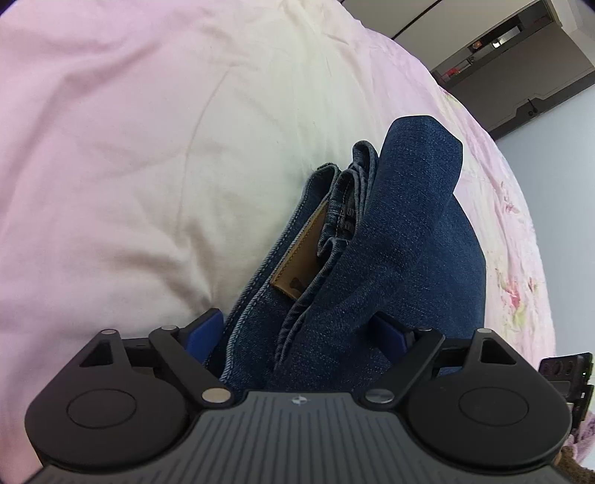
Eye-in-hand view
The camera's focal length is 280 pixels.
Operator: Depth estimate for the point at (386,338), please.
Robot: About 10.4 cm
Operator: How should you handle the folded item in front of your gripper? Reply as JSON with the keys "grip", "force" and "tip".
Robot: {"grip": "pinch through several layers of the fabric", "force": "moderate", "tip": "lift slowly so that the folds stay together"}
Operator: Work out how far the point at (386,338) is from the point at (277,76).
Robot: About 21.2 cm
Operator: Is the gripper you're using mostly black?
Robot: Yes, my gripper is mostly black.
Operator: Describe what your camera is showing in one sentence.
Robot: A folded piece of dark blue denim lies on pale pink and cream bedding, with my black gripper's two fingers on either side of it.
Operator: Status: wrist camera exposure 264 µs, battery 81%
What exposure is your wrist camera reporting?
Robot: My wrist camera is reporting an exposure of 264 µs.
